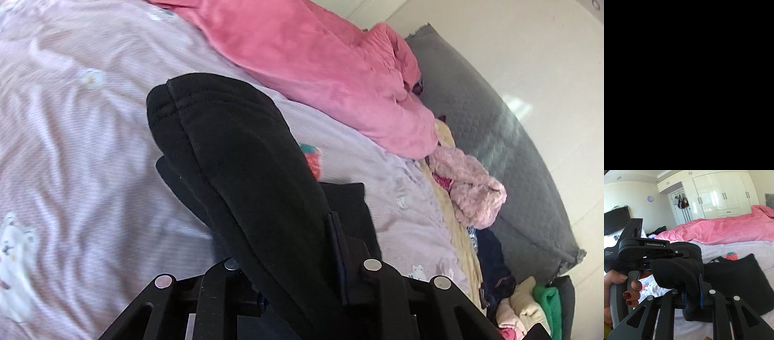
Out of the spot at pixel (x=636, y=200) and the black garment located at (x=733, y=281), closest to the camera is the black garment located at (x=733, y=281).
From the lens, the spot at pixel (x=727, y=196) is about 176.9 cm away.
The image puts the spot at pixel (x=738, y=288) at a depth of 17.4 cm.
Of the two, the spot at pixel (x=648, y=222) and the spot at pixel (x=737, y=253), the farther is the spot at pixel (x=648, y=222).
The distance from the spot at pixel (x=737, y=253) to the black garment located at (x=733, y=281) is 16.1 cm.
